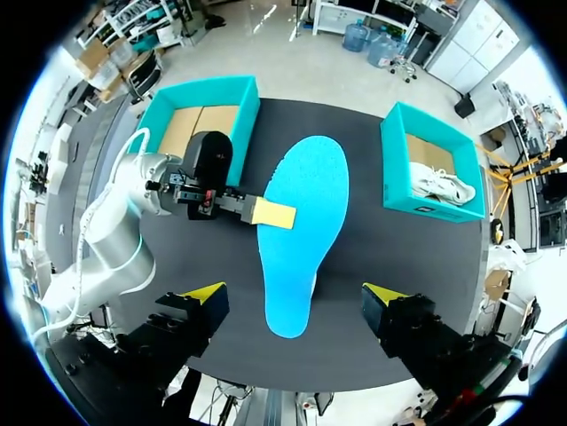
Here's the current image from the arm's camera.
- How far away from the viewer does the insole at pixel column 301, row 223 sit? Reply in plain English.
- From the lens, the insole at pixel column 301, row 223 is about 7.0 inches away.
- Give me the range from the camera to the point at column 238, row 219. Reply in plain English.
- The point at column 238, row 219 is at a depth of 19.7 inches.
- Is the point at column 238, row 303 in excess of 40 inches from the lens?
- no
- When you look at this picture and think about how far things are from the camera, which would you say is nearer, the point at column 276, row 138 or the point at column 311, row 72? Reply in plain English.
- Between the point at column 311, row 72 and the point at column 276, row 138, the nearer to the camera turns out to be the point at column 276, row 138.
- Where along the depth axis is the point at column 214, row 67, counting from the camera? Reply in plain English.
- Seen from the camera, the point at column 214, row 67 lies at a depth of 61.2 inches.
- Distance, the insole at pixel column 301, row 223 to the point at column 297, row 359? Reply in plain English.
- In the real scene, the insole at pixel column 301, row 223 and the point at column 297, row 359 are separated by 19.8 inches, point to point.
- Find the depth of the point at column 297, row 359. Reply in plain English.
- Along the camera's viewing axis, the point at column 297, row 359 is 17.1 inches out.
- what depth is the point at column 431, row 289 at
Reply in plain English.
- The image puts the point at column 431, row 289 at a depth of 17.3 inches.
